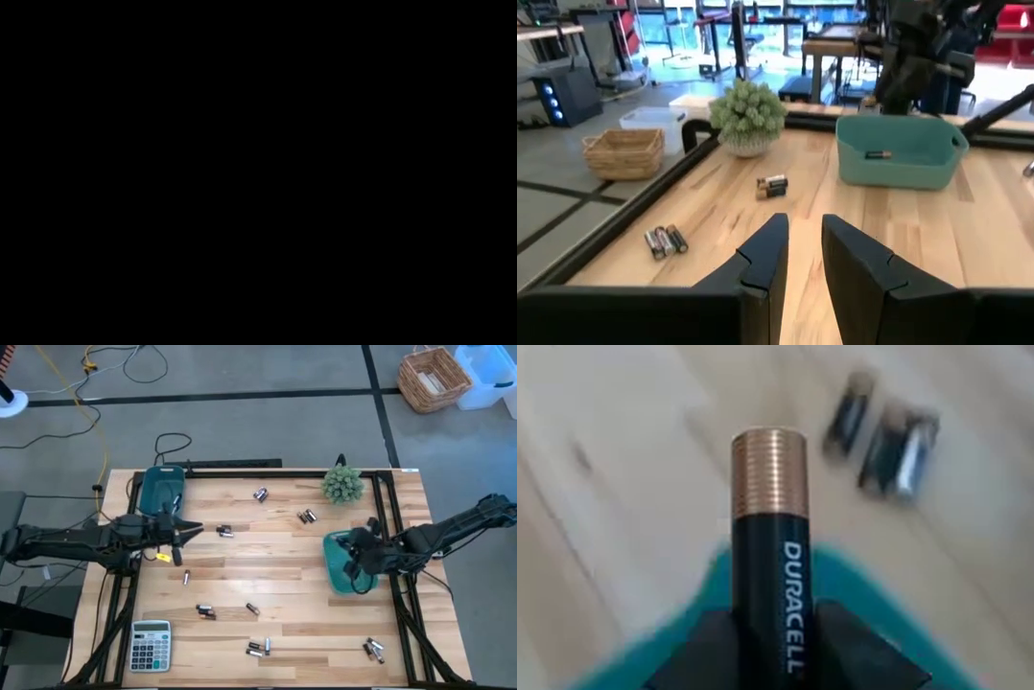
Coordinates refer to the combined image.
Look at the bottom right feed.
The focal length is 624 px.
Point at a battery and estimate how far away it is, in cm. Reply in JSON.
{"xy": [768, 567], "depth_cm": 10.0}
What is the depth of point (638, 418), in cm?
29.8
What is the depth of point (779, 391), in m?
0.314
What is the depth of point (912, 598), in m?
0.269
